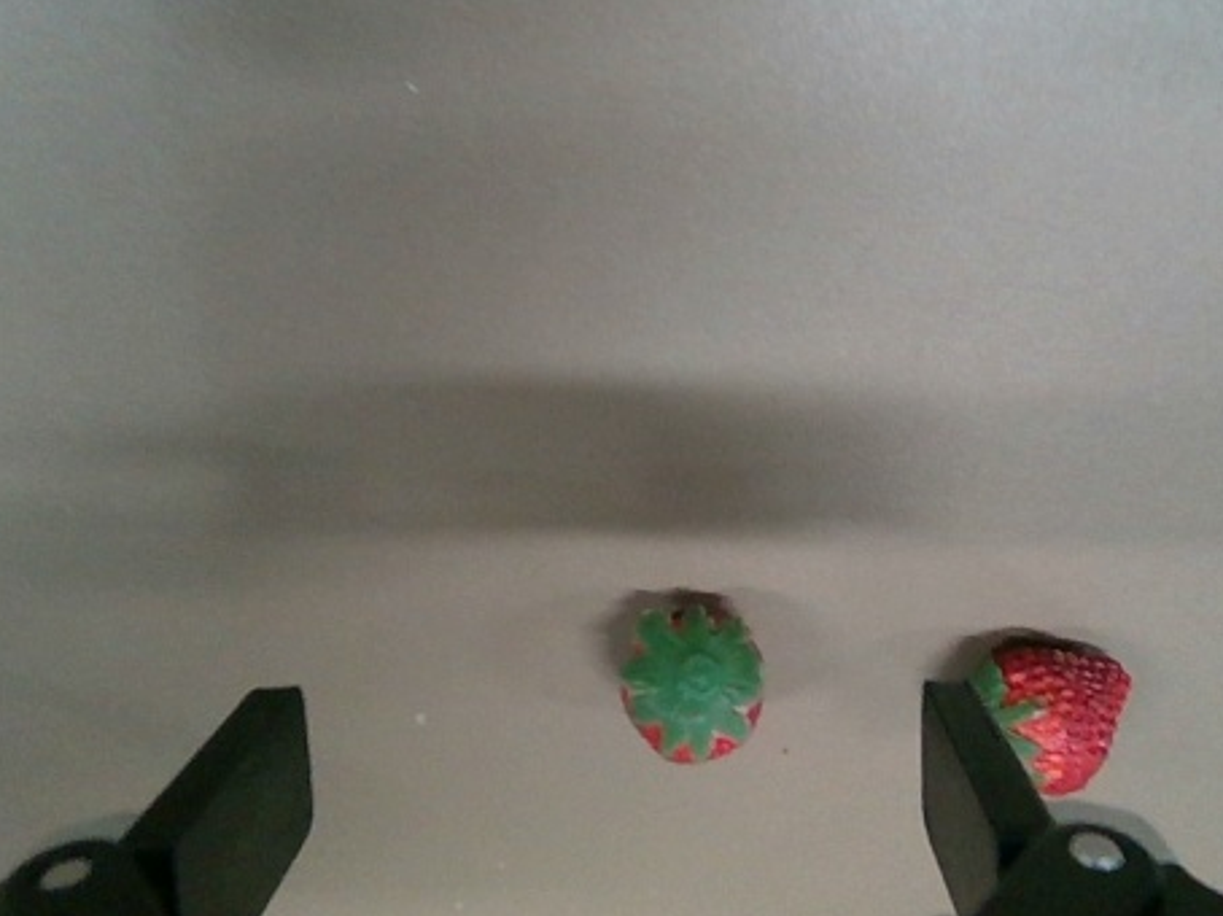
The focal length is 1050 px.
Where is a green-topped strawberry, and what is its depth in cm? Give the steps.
Position in the image: (693, 674)
Opposite edges: (692, 604), (692, 761)
Size in the image = 761 - 604 = 157 px
Actual size: about 3.2 cm
Depth = focal length * actual size / size in the image = 1050 * 3.2 / 157 = 21.4 cm
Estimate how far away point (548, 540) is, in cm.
22.7
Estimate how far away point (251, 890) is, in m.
0.130
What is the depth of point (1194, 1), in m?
0.183
